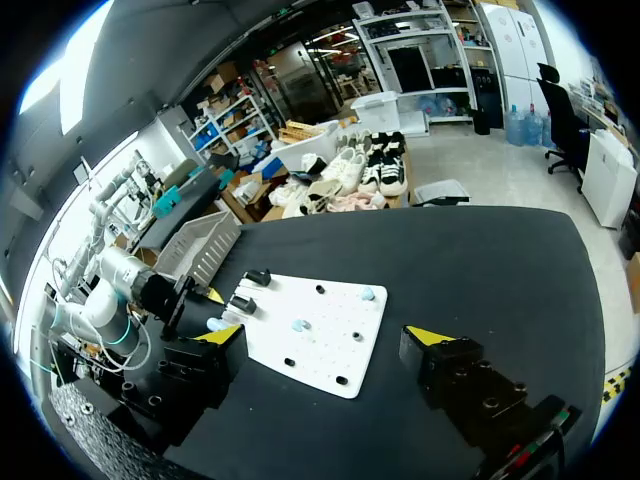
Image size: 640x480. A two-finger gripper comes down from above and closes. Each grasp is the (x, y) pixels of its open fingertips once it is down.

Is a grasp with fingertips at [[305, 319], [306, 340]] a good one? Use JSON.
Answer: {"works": true}

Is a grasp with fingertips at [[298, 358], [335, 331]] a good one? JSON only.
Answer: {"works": false, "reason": "misses"}

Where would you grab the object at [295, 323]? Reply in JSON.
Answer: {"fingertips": [[301, 348], [307, 312]]}

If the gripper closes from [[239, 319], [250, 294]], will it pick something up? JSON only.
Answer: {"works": true}

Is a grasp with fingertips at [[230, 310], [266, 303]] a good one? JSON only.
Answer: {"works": true}

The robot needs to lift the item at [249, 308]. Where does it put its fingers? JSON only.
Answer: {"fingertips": [[243, 295], [250, 320]]}

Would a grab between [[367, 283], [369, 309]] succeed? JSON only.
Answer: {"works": true}

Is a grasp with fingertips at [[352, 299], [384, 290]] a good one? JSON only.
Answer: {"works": true}

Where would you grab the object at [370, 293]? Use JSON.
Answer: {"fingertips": [[367, 285], [370, 307]]}

